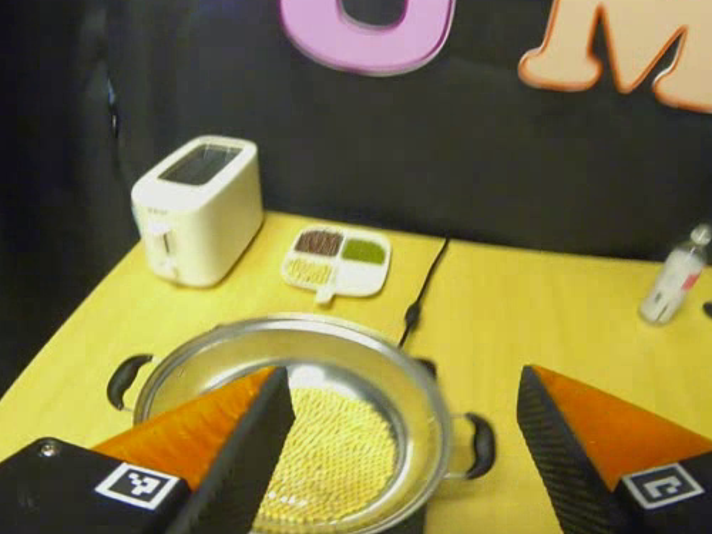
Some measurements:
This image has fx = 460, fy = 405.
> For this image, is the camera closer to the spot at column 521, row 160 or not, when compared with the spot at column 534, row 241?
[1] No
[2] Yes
2
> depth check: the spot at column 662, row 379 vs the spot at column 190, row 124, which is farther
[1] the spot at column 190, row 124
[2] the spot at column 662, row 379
1
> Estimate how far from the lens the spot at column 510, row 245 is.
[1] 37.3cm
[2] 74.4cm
2
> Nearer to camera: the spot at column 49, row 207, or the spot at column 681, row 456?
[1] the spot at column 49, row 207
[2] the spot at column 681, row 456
2
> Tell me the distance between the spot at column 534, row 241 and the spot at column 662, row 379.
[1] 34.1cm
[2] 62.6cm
1
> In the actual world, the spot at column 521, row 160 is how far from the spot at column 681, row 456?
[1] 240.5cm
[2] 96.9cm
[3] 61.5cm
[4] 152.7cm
3
